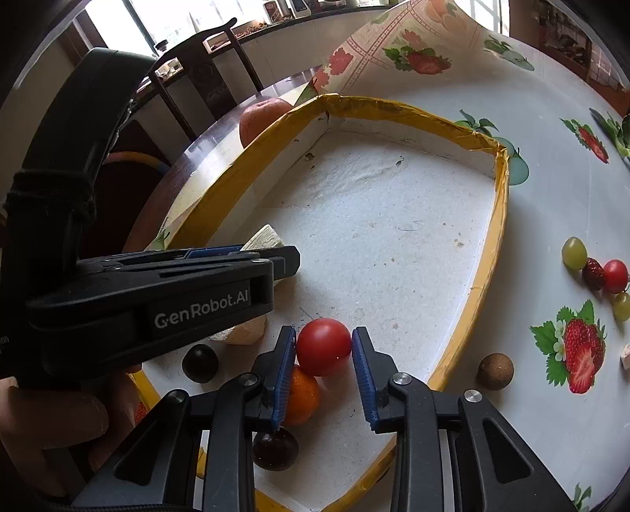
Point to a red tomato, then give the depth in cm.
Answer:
(323, 347), 11.3 cm

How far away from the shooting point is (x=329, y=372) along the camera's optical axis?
0.380ft

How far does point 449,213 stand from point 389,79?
209mm

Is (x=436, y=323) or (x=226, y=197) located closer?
(x=436, y=323)

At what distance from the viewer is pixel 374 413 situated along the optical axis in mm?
67

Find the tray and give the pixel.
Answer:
(488, 252)

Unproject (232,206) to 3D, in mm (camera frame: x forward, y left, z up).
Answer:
(186, 73, 53)

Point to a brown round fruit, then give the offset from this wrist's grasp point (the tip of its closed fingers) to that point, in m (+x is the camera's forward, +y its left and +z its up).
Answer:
[495, 371], offset (-0.034, -0.090, -0.016)

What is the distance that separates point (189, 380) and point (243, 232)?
0.423 ft

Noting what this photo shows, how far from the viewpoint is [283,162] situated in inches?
8.15

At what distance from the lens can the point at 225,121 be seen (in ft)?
1.364

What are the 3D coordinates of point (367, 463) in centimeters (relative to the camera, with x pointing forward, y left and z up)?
(10.3, -2.6, -10.9)

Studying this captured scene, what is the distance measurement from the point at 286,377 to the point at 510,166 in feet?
0.801

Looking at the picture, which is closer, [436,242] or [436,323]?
[436,323]

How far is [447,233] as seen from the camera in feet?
0.501

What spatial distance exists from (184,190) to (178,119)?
0.722m

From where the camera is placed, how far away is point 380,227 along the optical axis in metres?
0.169

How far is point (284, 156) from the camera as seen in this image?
0.205 meters

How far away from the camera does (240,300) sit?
0.245ft

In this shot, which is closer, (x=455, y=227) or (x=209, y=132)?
(x=455, y=227)

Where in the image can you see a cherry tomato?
(615,275)
